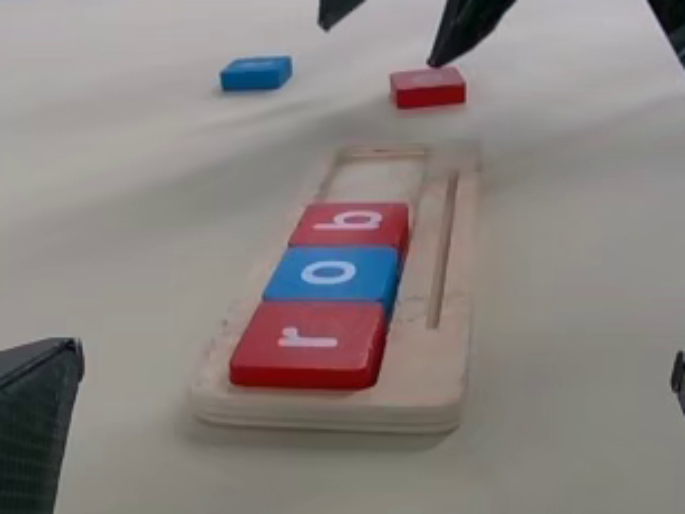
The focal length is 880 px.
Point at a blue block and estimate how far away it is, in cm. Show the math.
Position in the image: (358, 271)
Endpoints: (277, 269), (397, 280)
Apparent size = √((397 − 277)² + (280 − 269)²) = 121 px
Real size ≈ 3.2 cm
Depth = focal length × real size / apparent size = 880 × 3.2 / 121 = 23.3 cm
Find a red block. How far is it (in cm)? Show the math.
Position in the image: (300, 343)
Endpoints: (237, 346), (382, 346)
Apparent size = 382 − 237 = 145 px
Real size ≈ 3.3 cm
Depth = focal length × real size / apparent size = 880 × 3.3 / 145 = 20.0 cm
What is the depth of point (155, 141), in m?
0.38
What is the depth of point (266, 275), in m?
0.24
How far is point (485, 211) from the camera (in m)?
0.28
